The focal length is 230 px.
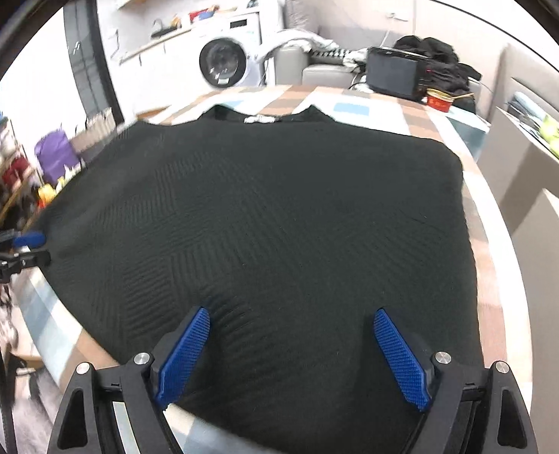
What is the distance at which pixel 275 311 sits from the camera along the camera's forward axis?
0.427 feet

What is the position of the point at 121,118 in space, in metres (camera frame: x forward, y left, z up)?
(2.589, 2.306, 1.645)

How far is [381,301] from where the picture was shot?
127 mm

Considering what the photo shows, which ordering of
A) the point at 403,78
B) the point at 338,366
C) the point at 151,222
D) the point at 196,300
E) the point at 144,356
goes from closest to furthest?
1. the point at 144,356
2. the point at 338,366
3. the point at 196,300
4. the point at 151,222
5. the point at 403,78

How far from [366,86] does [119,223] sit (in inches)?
47.48

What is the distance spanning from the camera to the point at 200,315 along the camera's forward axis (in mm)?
107

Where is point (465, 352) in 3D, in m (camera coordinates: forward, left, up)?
(0.090, -0.109, -0.070)

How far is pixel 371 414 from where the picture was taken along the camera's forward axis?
0.270 ft

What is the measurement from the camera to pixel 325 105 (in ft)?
1.510

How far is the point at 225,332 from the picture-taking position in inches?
4.83

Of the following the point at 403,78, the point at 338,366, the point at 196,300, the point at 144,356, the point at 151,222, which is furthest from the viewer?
the point at 403,78

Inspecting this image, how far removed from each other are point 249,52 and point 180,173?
82.81 inches

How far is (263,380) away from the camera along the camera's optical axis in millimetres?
104

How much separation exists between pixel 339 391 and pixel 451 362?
62 millimetres

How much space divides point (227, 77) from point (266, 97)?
1.816 m

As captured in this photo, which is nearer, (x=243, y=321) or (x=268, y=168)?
(x=243, y=321)

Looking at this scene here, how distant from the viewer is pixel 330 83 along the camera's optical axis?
1.550 m

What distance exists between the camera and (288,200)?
198 millimetres

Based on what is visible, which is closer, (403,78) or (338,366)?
(338,366)

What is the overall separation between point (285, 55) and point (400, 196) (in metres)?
1.841

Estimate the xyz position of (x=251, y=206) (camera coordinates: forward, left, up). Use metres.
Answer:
(0.196, 0.023, 0.018)

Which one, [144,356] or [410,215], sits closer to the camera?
[144,356]

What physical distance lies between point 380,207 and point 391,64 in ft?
3.371
